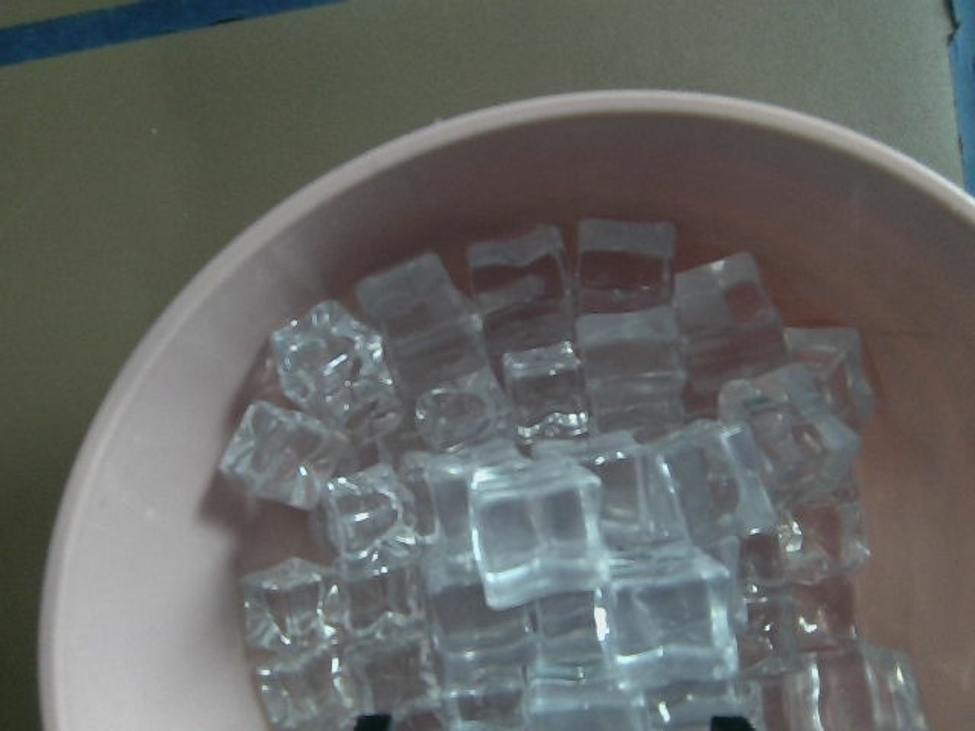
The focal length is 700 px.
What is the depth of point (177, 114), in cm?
20.2
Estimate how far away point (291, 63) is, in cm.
20.2
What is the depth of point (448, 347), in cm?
16.1
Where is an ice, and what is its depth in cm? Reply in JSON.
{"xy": [282, 453], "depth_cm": 15.8}
